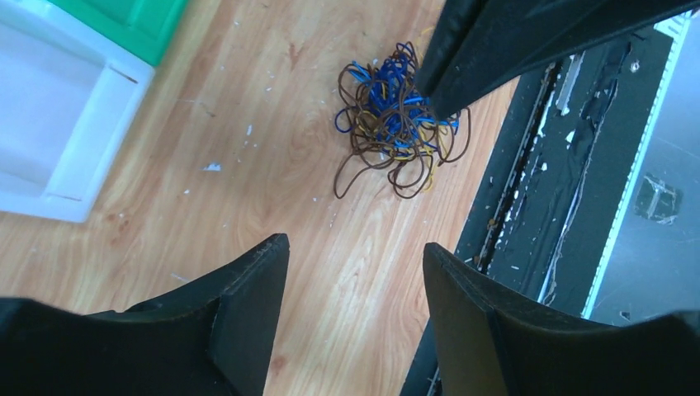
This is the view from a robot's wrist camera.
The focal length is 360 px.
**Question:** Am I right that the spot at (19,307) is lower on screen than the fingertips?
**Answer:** Yes.

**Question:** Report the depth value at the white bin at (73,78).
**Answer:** I'd say 0.265 m.

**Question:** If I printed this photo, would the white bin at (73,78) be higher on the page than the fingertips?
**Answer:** Yes.

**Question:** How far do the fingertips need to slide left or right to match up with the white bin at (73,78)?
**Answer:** My estimate is 0.215 m to the left.

